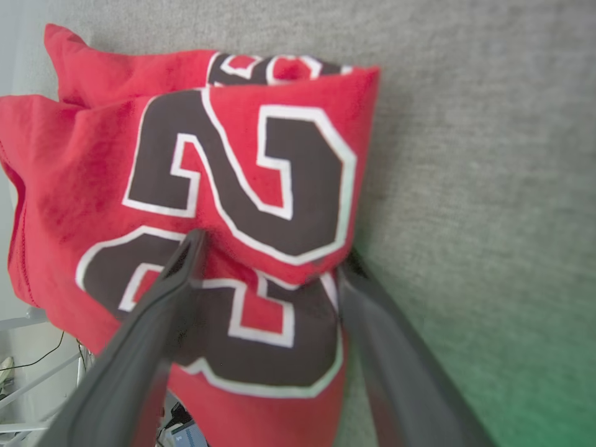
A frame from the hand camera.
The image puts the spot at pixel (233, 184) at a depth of 8.8 centimetres.
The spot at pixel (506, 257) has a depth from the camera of 6.8 centimetres.
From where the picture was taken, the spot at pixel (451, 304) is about 7.5 centimetres away.
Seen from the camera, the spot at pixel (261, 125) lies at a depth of 7.9 centimetres.
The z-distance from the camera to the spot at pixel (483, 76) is 6.4 centimetres.
